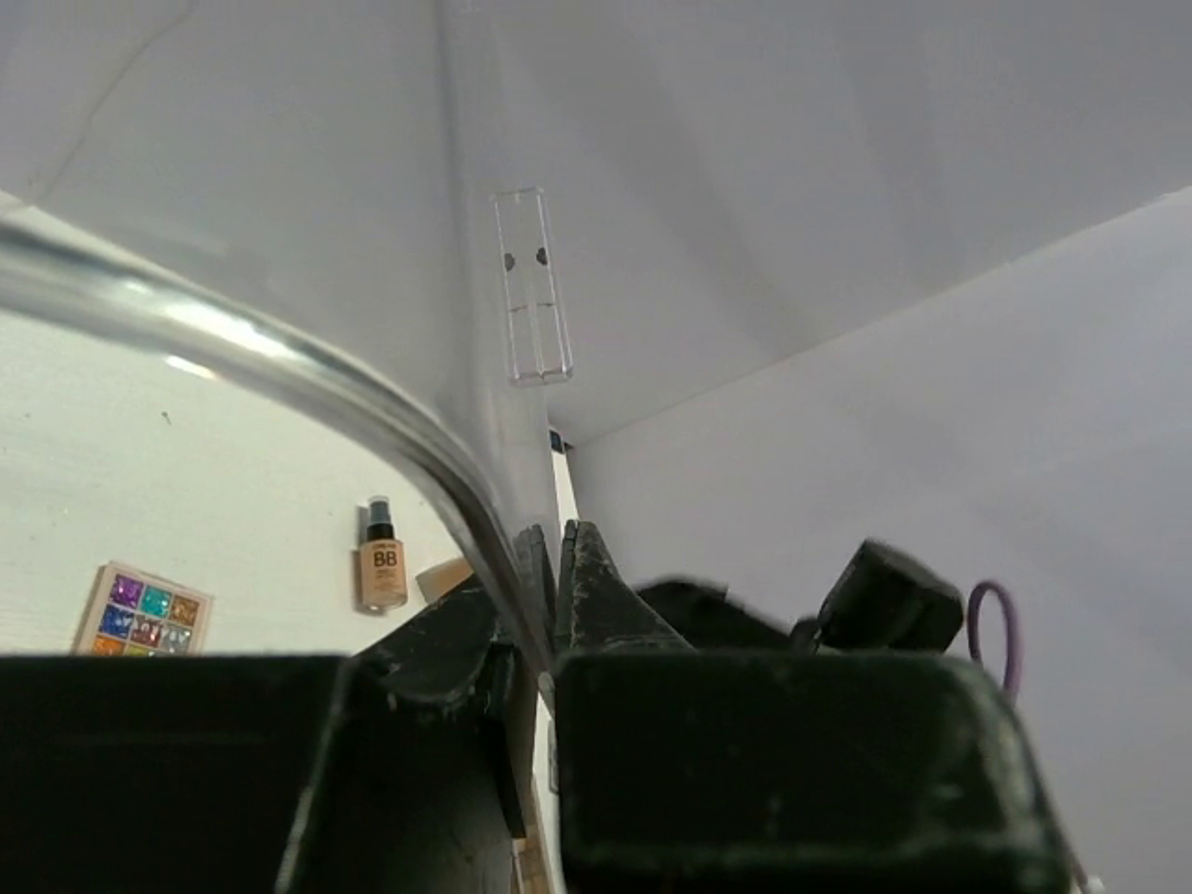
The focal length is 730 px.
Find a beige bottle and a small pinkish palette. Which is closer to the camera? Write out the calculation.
Beige bottle: pixel (382, 557), depth ≈ 62.6 cm
Small pinkish palette: pixel (142, 615), depth ≈ 44.8 cm
Compare the depths: 44.8 < 62.6
Closer: small pinkish palette
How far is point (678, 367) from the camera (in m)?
0.964
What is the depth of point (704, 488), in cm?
100.5
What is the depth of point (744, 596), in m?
0.937
